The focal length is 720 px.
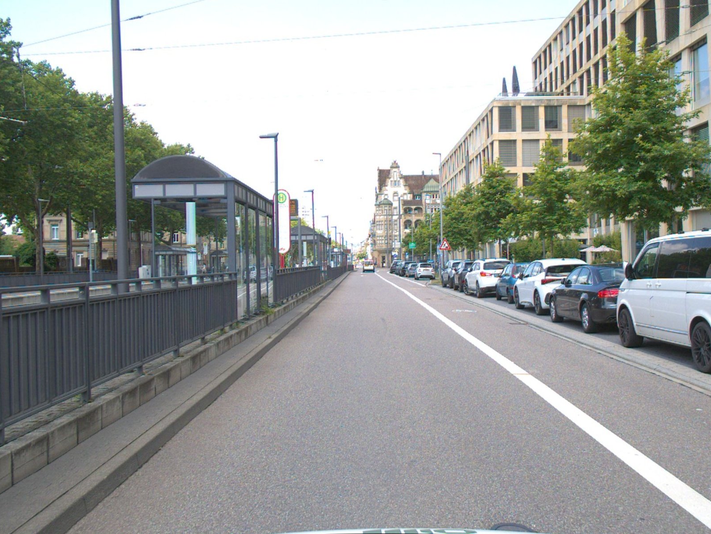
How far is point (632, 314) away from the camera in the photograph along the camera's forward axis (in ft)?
41.5

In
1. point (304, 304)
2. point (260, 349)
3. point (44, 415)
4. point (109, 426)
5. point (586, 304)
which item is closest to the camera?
point (44, 415)

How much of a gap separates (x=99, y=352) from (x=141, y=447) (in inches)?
42.9

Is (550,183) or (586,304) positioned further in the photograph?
(550,183)

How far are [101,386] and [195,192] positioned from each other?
23.7 ft

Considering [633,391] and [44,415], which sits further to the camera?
[633,391]

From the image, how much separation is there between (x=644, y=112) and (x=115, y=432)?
2018cm

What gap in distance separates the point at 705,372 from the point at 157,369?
7375mm

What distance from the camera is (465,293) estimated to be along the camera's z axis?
35235 mm

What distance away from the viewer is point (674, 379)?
31.5 feet

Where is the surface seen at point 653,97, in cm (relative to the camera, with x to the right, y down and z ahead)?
(957, -520, 2273)

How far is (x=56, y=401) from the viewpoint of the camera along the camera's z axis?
5.42m

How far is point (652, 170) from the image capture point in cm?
2244

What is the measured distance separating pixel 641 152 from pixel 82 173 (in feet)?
147

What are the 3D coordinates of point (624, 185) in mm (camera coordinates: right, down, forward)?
(8307, -2407, 21896)

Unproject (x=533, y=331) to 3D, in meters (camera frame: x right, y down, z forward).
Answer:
(4.15, 1.43, 16.54)

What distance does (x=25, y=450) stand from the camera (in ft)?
15.3

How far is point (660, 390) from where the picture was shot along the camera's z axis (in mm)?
8779

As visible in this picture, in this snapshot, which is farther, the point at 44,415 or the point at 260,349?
the point at 260,349

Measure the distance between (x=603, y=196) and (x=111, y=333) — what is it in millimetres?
18686

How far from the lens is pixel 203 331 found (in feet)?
33.6

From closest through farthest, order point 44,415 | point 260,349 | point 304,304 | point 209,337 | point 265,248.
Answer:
point 44,415 < point 209,337 < point 260,349 < point 265,248 < point 304,304

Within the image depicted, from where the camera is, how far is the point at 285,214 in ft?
76.4
